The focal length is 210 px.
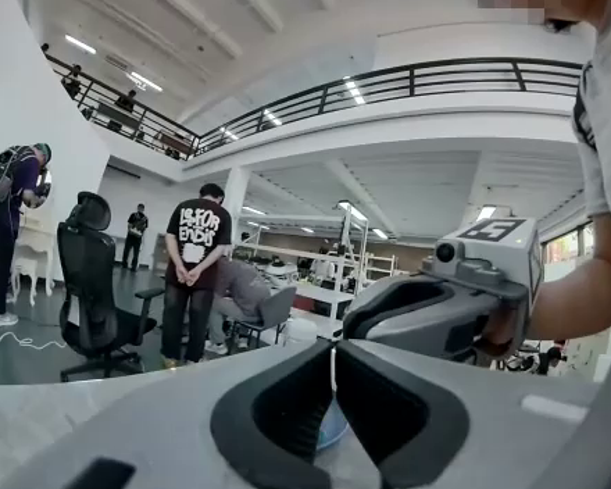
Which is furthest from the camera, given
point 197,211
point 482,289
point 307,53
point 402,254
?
point 402,254

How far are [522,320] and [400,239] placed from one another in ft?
20.318

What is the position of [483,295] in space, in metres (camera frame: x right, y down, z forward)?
(0.136, 0.041, 0.125)

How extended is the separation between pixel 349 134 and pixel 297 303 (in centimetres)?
235.2

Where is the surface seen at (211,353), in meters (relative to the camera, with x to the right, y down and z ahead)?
(-0.993, 1.125, 1.990)

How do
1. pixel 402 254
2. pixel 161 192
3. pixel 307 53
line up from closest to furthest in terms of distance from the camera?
pixel 307 53 < pixel 161 192 < pixel 402 254

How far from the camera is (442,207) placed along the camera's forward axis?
12.794 ft

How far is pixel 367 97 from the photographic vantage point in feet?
8.355

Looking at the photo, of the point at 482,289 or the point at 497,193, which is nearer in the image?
the point at 482,289

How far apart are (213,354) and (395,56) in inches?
182.73

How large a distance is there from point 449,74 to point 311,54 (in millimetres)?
2949

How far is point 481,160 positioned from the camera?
187.2 cm

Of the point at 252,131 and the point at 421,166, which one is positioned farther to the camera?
the point at 252,131

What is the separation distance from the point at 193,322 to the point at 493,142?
311.8 centimetres

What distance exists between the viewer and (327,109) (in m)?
2.936

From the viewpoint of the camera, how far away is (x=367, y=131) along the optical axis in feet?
6.676

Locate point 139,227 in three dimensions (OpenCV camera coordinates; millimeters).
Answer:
(-4255, -417, 4728)

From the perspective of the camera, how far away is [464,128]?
1452 millimetres

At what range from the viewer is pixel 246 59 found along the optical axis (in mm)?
4585

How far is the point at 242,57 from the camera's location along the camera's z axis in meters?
4.730

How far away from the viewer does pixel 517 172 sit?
2.000m

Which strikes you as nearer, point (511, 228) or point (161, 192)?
point (511, 228)

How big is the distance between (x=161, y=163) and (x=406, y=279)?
230.92 inches
